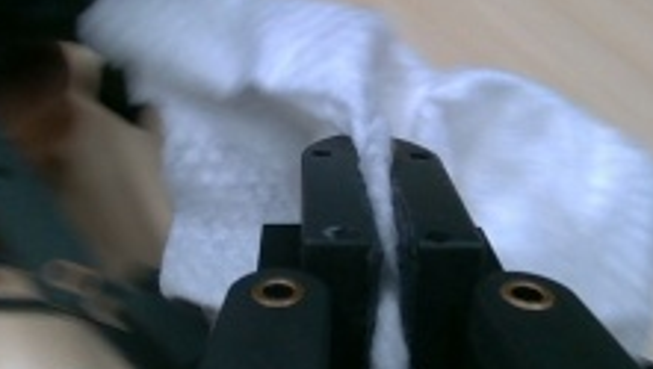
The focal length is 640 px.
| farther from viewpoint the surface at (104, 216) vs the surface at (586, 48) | surface at (586, 48) |
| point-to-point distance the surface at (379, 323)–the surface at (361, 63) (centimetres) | 4.3 |
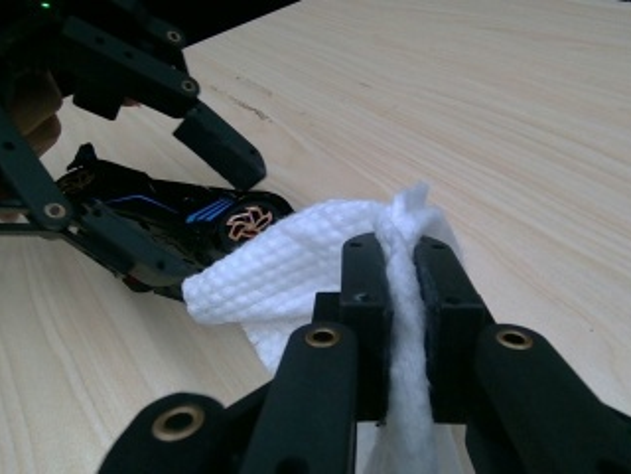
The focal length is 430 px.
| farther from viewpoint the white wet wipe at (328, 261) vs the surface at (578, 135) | surface at (578, 135) |
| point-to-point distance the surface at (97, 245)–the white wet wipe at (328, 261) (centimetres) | 8.3 |
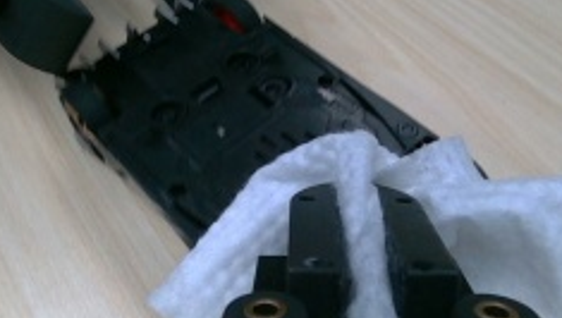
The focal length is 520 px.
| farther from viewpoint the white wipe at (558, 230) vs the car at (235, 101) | car |
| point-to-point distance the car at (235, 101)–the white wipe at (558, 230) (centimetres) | 9.8 |
